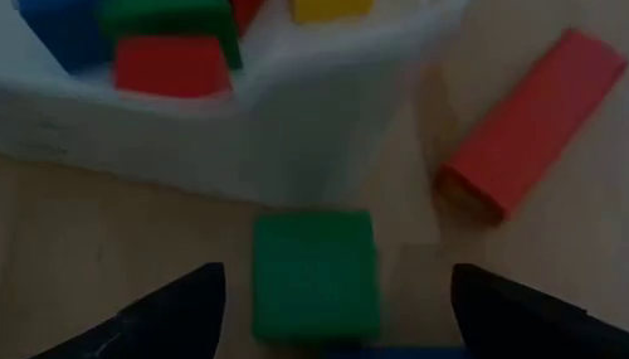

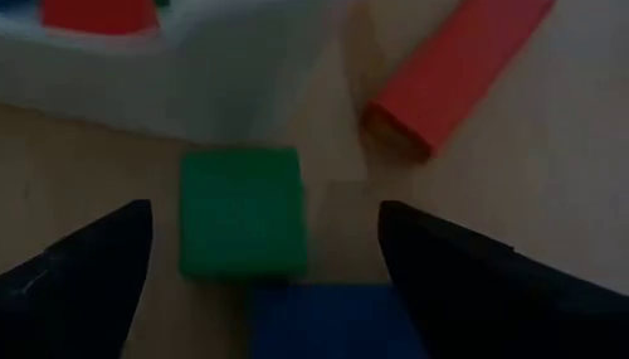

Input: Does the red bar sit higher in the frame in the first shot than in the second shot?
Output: no
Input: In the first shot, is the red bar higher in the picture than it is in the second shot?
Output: no
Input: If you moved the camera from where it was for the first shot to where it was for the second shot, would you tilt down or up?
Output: down
